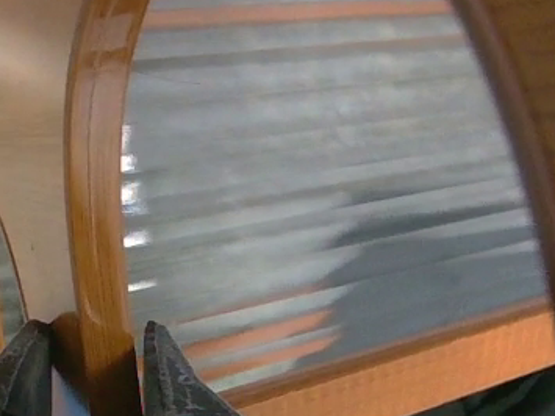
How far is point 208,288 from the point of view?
0.312m

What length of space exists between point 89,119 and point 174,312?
0.196m

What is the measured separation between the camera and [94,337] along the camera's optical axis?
123 mm

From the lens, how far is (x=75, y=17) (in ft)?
0.384

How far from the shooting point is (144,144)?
0.983ft

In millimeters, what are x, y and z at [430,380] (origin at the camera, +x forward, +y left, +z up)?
(217, -45, -53)

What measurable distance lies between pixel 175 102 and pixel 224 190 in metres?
0.046

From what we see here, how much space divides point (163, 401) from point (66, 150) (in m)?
0.051

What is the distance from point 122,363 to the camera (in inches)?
4.98

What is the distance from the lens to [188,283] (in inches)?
12.11

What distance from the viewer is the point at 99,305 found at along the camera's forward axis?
12.3 centimetres

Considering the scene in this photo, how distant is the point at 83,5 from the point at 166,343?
0.062 m

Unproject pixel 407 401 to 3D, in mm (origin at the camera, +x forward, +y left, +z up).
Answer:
(213, -38, -59)

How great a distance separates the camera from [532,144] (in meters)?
0.069

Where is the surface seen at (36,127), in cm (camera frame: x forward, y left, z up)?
(13.1, 4.8, 1.7)

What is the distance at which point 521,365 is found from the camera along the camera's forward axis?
0.235 m

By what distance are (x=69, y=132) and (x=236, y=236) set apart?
204 mm

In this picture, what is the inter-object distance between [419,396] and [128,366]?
11.6 cm

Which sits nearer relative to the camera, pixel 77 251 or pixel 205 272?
pixel 77 251
